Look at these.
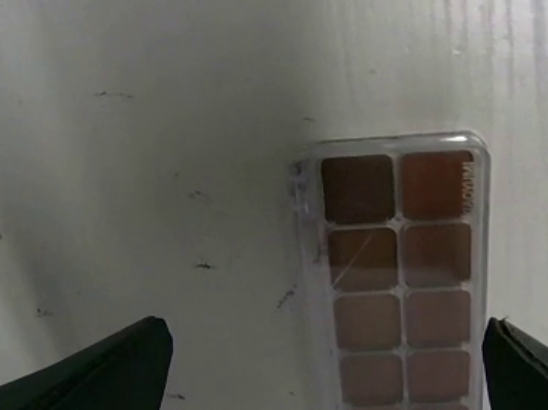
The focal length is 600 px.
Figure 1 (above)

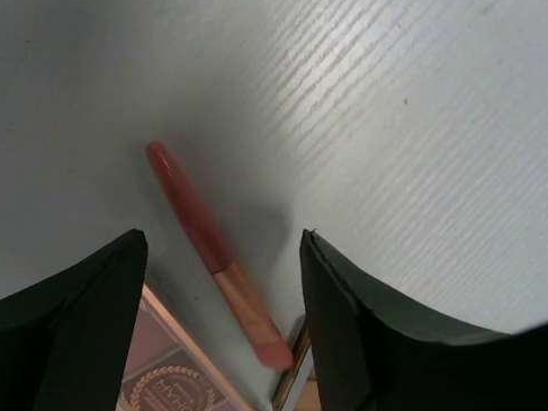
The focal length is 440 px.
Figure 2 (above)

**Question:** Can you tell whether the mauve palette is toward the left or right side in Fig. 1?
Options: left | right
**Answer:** right

